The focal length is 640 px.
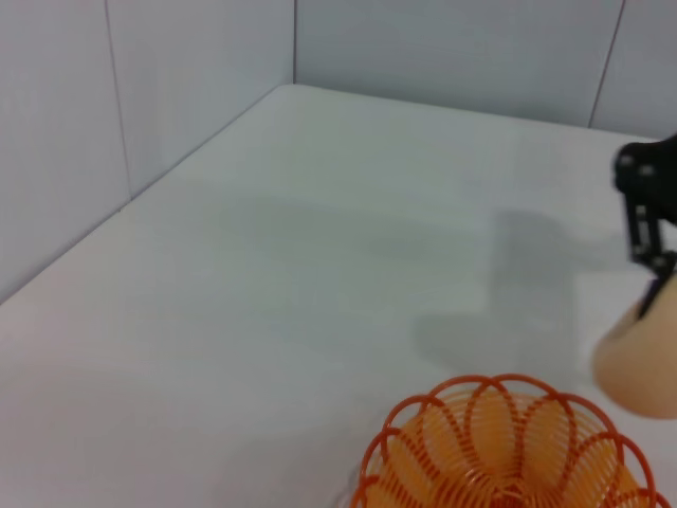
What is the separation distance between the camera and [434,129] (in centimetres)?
74.7

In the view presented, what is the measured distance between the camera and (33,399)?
37.3cm

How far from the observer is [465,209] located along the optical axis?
594 millimetres

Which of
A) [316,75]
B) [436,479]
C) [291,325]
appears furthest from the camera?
[316,75]

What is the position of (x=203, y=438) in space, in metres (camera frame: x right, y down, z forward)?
(-0.070, 0.100, 0.357)

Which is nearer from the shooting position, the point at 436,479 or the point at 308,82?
the point at 436,479

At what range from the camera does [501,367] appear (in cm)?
42.1

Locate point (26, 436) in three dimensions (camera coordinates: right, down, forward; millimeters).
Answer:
(-164, 97, 350)

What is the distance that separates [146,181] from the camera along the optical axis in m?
0.578

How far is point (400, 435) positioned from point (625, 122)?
616mm

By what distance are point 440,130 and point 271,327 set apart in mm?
400

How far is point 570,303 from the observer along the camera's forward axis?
0.484m

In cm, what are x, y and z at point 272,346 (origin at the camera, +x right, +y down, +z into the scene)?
(-3.9, 5.9, 42.3)

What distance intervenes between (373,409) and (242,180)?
0.985ft

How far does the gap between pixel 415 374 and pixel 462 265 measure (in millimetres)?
137

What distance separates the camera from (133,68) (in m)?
0.519

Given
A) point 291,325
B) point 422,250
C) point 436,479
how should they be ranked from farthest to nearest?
point 422,250 → point 291,325 → point 436,479

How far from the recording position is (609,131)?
793 millimetres

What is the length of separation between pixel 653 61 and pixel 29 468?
73.8 centimetres

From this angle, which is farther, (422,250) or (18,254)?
(422,250)

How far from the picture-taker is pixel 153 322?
43.4cm

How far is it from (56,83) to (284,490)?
0.307 m

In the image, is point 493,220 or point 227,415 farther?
point 493,220
